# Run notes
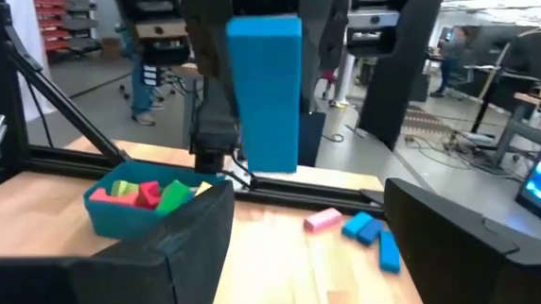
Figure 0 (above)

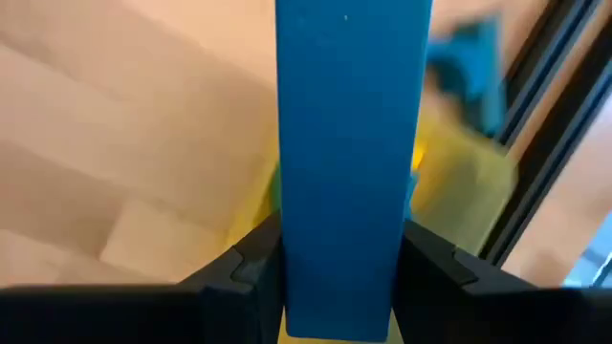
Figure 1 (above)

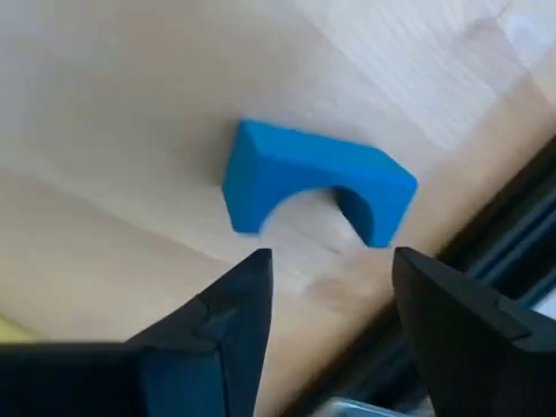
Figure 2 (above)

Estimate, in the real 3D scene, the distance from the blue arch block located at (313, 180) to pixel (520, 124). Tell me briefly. Around 114 mm.
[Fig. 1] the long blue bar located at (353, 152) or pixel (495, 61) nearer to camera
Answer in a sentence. The long blue bar located at (353, 152) is closer to the camera.
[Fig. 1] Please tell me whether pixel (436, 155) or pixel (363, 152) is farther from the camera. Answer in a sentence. It would be pixel (436, 155).
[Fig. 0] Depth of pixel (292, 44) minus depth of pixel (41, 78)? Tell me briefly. Something like -413 mm.
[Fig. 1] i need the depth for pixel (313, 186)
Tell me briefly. Estimated at 72 mm.
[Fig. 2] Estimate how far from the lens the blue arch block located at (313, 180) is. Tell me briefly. 120 mm or so.
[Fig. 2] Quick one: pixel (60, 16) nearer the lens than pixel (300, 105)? yes
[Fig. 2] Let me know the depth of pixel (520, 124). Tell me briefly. Roughly 165 mm.
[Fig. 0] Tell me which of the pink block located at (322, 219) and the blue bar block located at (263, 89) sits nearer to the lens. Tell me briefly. The blue bar block.
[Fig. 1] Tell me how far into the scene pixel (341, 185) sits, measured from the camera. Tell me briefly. Roughly 72 mm.
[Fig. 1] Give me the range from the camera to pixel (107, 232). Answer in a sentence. I'd estimate 186 mm.
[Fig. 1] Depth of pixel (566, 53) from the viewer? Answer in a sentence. I'd estimate 219 mm.
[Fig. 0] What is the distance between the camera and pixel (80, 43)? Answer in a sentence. That's 4417 mm.
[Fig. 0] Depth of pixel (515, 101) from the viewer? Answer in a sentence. That's 3163 mm.
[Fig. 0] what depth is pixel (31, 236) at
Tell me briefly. About 448 mm from the camera.
